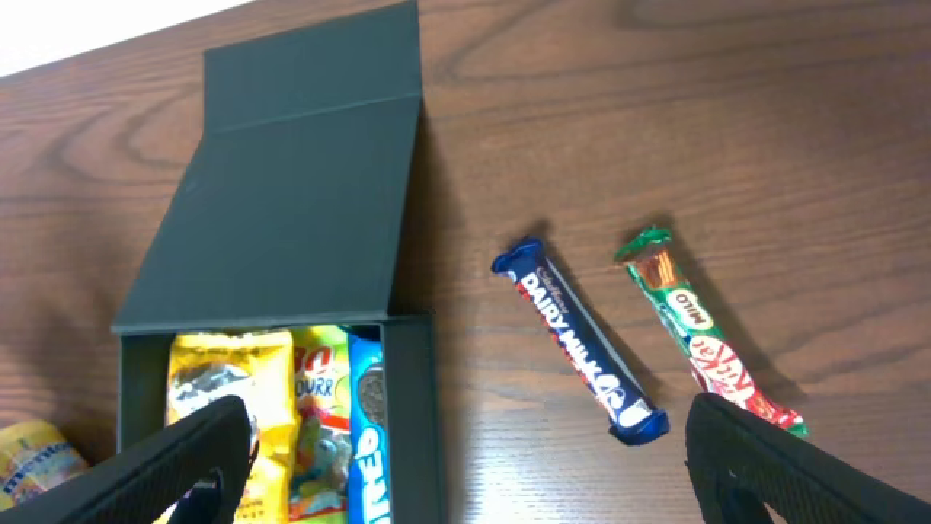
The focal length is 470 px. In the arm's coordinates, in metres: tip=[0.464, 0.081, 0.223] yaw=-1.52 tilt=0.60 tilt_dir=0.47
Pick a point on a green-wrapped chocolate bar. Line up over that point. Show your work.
Green-wrapped chocolate bar: at (719, 371)
Spot straight below the gripper: (553, 350)
Offset right in the picture: about 0.094 m
Offset up in the picture: about -0.008 m
Picture right, in the arm's axes = (cos(yaw), sin(yaw)) = (cos(-1.52), sin(-1.52)) = (0.051, -0.999)
Picture up, in the arm's axes = (-sin(yaw), cos(yaw)) = (0.999, 0.051)
Move = offset right * picture right + offset up * picture up = 0.094 * (0.051, -0.999) + (-0.008) * (0.999, 0.051) = (-0.003, -0.094) m
Goal = tip + move = (0.464, 0.081) + (-0.003, -0.094) = (0.461, -0.013) m
Length of the move = sqrt((-0.003)^2 + (-0.094)^2) = 0.094 m
Lined up before moving (within 0.02 m)? 0.094 >= 0.02, so no
